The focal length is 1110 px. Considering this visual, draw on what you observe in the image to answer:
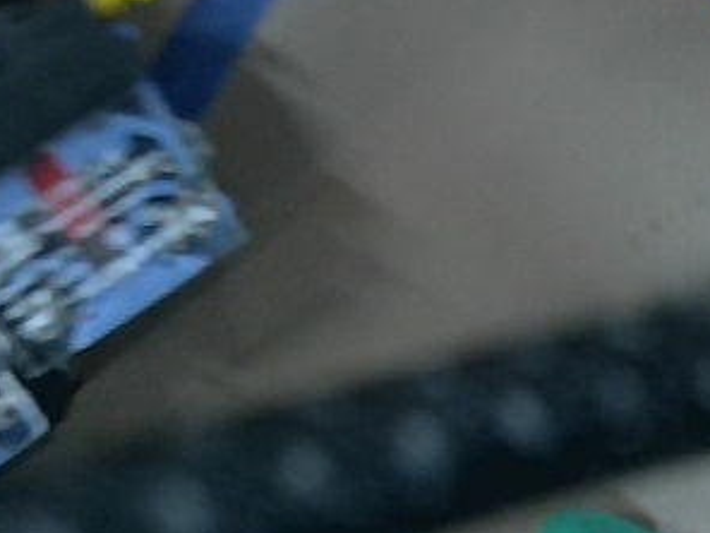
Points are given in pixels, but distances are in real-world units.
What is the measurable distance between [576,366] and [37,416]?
84 millimetres

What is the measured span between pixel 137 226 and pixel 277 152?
3.4 cm

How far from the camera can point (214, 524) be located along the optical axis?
175mm

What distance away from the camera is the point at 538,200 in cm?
17.9

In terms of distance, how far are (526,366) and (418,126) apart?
0.04 meters

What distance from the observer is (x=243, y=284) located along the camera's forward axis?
0.18 m

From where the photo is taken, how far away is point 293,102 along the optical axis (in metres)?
0.17

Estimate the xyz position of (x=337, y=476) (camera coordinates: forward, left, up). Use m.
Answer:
(0.178, 0.003, -0.034)

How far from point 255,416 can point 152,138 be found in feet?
0.17

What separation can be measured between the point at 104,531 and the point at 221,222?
0.178 ft

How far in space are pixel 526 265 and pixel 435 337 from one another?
0.74 inches

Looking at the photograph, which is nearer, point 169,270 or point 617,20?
point 169,270

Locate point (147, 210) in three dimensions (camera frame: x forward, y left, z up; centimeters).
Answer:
(14.9, 2.7, 0.7)

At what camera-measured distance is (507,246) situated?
0.586 feet

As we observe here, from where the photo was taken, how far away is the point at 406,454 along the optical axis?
17.9 cm

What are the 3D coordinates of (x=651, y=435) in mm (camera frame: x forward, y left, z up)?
(182, -50, -28)

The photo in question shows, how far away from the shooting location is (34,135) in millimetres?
145

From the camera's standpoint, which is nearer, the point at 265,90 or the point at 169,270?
the point at 169,270

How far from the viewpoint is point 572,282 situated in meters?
0.18

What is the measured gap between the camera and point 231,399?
178 millimetres
